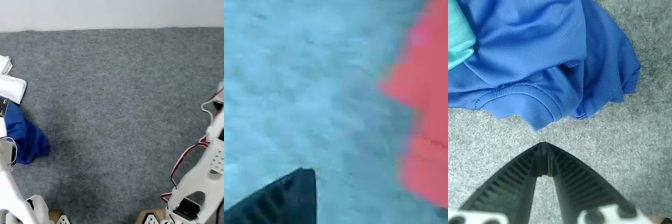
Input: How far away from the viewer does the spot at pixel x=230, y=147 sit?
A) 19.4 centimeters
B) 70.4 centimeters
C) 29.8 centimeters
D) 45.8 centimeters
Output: A
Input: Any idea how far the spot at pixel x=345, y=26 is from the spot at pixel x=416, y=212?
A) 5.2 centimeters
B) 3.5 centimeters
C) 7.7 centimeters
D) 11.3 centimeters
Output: C
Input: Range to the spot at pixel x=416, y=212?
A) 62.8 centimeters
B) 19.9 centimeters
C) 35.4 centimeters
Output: B
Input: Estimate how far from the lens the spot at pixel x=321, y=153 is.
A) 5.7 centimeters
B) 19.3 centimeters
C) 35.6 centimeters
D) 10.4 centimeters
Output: B
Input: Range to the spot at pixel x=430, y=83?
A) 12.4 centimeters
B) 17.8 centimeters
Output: B
